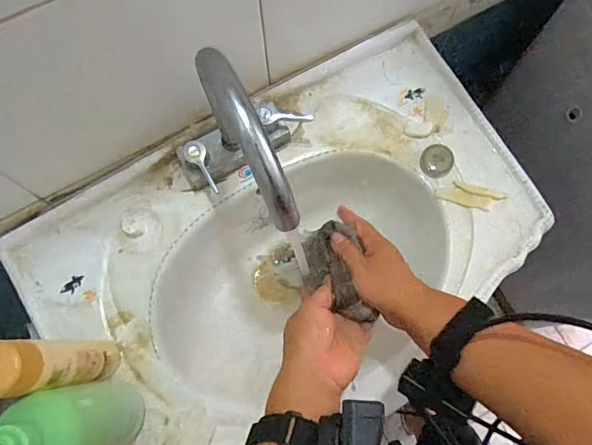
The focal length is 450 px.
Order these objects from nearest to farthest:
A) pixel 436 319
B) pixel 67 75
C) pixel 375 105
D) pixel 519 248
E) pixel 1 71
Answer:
1. pixel 436 319
2. pixel 1 71
3. pixel 67 75
4. pixel 519 248
5. pixel 375 105

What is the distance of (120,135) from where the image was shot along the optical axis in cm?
58.1

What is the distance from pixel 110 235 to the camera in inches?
23.47

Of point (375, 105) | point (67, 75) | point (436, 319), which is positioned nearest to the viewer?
point (436, 319)

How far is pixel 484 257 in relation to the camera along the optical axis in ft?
1.89

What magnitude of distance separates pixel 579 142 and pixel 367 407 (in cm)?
69.0

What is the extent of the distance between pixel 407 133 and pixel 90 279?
46.6 cm

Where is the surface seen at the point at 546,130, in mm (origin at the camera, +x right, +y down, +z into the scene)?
(468, -172, 832)

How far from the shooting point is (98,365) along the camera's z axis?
0.50m

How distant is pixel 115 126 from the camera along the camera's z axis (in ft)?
1.88

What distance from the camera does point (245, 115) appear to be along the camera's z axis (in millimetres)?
328

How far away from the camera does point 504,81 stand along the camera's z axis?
0.87 m

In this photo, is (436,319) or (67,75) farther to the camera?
(67,75)

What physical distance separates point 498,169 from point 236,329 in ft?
1.40

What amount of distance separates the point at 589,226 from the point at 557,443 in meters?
0.64

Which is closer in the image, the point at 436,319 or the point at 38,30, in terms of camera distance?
the point at 436,319

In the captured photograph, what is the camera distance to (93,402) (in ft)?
1.44

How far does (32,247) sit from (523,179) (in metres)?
0.65

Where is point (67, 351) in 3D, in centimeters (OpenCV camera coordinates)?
(-22.5, 12.8, 45.2)

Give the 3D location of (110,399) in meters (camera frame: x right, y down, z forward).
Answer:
(-0.191, 0.183, 0.468)

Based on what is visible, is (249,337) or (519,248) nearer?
(519,248)

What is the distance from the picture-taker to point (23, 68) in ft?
1.59

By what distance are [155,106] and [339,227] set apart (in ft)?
0.97
